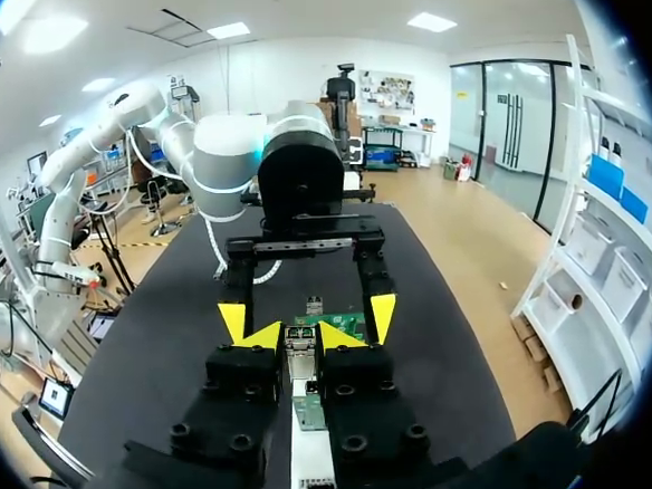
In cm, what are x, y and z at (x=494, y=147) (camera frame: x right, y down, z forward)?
(283.6, -156.9, 294.9)

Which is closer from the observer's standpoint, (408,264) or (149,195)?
(408,264)

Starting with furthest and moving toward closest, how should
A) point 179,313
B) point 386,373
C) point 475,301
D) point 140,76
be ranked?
1. point 140,76
2. point 475,301
3. point 179,313
4. point 386,373

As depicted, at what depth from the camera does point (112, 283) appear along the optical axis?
142.2cm

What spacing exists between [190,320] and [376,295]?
350mm

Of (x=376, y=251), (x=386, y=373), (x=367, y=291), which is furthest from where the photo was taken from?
(x=376, y=251)

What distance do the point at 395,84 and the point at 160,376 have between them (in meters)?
4.48

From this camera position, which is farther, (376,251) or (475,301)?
(475,301)

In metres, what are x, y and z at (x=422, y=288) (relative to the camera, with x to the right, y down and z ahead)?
(0.186, 0.085, 0.421)

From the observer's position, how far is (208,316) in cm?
36.6

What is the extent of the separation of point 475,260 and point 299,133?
1.96 metres

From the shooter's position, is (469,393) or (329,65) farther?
(329,65)

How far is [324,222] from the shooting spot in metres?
0.20

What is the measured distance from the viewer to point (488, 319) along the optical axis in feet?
3.82

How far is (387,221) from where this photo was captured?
64.4 cm

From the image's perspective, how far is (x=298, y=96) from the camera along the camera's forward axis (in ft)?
10.65

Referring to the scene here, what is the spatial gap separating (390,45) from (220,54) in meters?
2.85

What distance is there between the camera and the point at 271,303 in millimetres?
403

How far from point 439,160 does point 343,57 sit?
2643mm

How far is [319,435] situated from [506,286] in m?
1.80

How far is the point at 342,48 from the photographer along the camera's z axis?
2.85m

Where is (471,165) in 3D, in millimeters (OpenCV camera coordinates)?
(2662, -1393, 3510)

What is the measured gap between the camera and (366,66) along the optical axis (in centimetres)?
306.2
